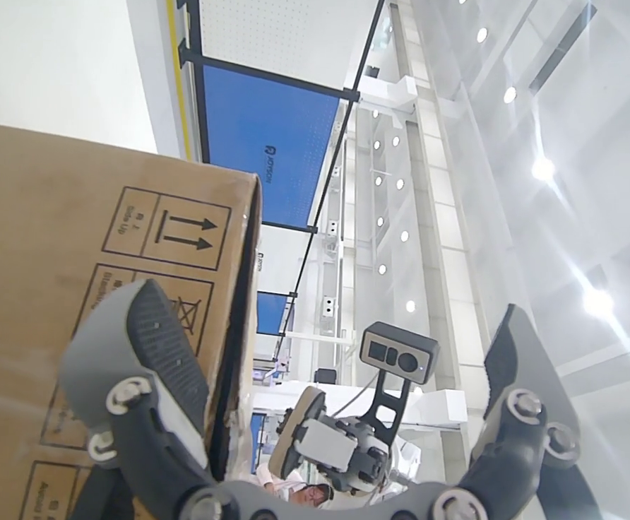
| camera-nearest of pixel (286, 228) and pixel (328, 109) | pixel (328, 109) |
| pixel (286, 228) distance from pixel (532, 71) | 14.6ft |
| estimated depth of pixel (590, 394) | 11.9ft |
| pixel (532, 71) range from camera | 15.8ft |
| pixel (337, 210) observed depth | 24.8ft |
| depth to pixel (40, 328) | 0.4ft |
